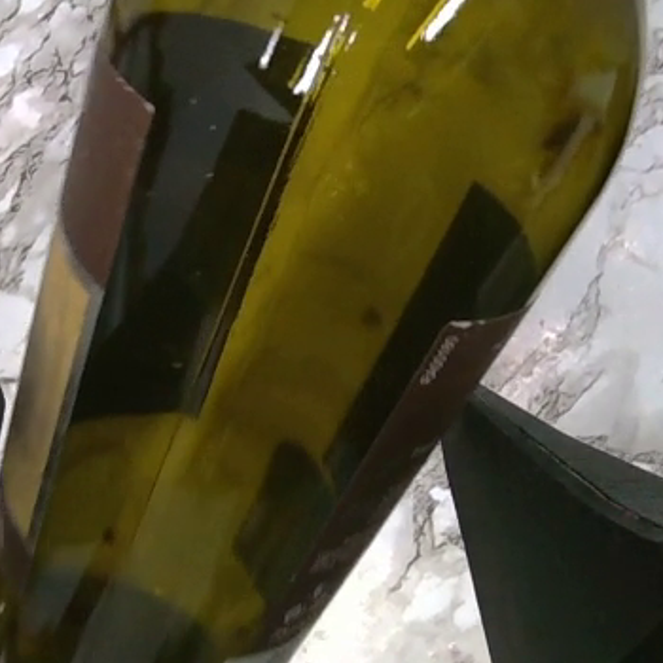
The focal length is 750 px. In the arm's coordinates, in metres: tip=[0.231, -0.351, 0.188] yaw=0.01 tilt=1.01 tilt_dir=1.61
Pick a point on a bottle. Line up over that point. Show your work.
Bottle: pixel (362, 84)
Going straight down, the gripper lands at: (218, 394)
Offset right in the image ~ 0.022 m
Offset up in the image ~ 0.032 m
Image right, in the arm's axes = (cos(yaw), sin(yaw)) = (cos(0.01), sin(0.01)) = (1.000, 0.010)
Image up, in the arm's axes = (-sin(yaw), cos(yaw)) = (-0.010, 1.000)
Move = offset right * image right + offset up * image up = 0.022 * (1.000, 0.010) + 0.032 * (-0.010, 1.000) = (0.022, 0.032) m
Goal = tip + move = (0.231, -0.351) + (0.022, 0.032) = (0.253, -0.319) m
Length of the move = sqrt(0.022**2 + 0.032**2) = 0.039 m
Already lined up (within 0.02 m)? 0.039 >= 0.02, so no
